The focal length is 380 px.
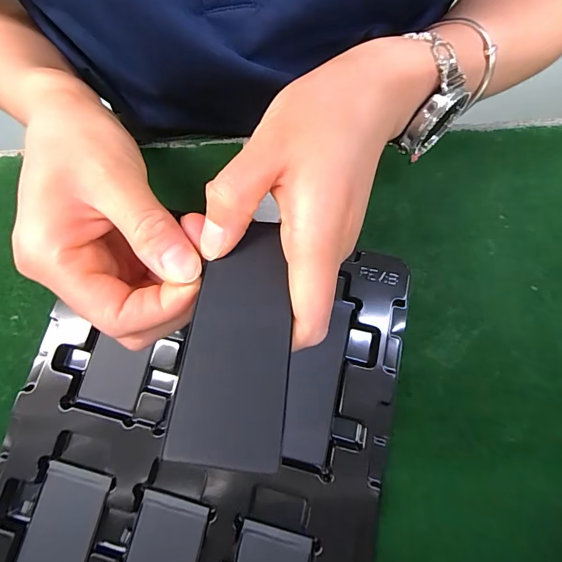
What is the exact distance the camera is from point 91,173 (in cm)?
15.2

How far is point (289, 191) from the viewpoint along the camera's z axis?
145 millimetres

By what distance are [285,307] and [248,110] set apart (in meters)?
0.152

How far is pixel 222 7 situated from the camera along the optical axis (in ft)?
0.564

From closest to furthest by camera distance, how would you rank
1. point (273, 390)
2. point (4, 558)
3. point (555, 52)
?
point (273, 390), point (4, 558), point (555, 52)

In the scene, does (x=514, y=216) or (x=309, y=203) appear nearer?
(x=309, y=203)

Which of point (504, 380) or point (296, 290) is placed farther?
point (504, 380)

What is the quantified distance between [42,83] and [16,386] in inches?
7.30

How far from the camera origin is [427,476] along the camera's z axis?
0.239 m

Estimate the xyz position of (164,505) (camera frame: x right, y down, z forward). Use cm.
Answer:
(-6.5, 12.2, 22.9)

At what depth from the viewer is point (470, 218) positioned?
0.262 metres

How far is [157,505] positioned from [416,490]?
0.147m

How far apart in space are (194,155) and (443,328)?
20.9cm

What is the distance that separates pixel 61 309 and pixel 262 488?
0.162 meters

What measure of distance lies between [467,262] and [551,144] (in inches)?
4.38

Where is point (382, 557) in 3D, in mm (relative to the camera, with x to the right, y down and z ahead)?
(55, 148, 233)

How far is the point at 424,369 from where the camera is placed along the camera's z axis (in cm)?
24.6

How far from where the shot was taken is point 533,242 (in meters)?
0.258

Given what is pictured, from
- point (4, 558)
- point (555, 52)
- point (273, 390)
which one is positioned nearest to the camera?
point (273, 390)

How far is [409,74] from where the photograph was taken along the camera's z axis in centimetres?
17.8

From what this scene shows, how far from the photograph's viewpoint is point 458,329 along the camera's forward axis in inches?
9.88

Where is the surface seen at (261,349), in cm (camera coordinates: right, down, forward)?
(-0.7, 2.3, 14.2)

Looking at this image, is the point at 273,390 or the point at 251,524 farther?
the point at 251,524
